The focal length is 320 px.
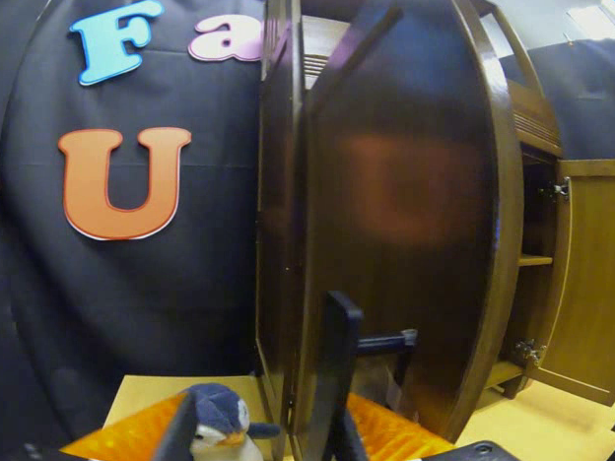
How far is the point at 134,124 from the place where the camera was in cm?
61.3

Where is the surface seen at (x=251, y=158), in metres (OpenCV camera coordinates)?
(-0.126, -0.194, 0.712)

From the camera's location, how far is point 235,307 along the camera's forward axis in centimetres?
69.6

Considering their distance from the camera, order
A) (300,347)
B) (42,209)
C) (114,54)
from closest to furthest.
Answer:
(300,347) < (42,209) < (114,54)

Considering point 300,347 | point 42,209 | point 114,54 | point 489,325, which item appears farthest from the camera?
point 114,54

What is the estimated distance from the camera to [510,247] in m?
0.103

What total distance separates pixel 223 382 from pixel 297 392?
0.348 m

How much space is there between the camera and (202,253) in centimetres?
66.6

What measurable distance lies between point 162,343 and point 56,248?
0.351 meters

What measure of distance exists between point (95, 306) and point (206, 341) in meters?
0.280

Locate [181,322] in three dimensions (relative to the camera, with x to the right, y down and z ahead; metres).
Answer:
(-0.284, 0.237, 0.648)

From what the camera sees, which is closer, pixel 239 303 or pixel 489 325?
pixel 489 325

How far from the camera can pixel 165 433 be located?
0.285 feet

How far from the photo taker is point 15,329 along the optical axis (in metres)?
0.408

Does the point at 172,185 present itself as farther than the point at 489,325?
Yes

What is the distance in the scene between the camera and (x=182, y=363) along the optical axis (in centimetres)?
64.9

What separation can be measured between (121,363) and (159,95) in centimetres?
74.6

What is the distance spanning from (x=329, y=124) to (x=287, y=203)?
0.376ft

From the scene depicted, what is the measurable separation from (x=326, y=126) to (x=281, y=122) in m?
0.118

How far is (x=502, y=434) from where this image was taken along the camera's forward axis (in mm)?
377

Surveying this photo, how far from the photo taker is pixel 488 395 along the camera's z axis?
1.774 feet

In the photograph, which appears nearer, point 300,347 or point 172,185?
point 300,347

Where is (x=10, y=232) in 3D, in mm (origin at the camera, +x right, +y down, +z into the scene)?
(-648, -13, 465)
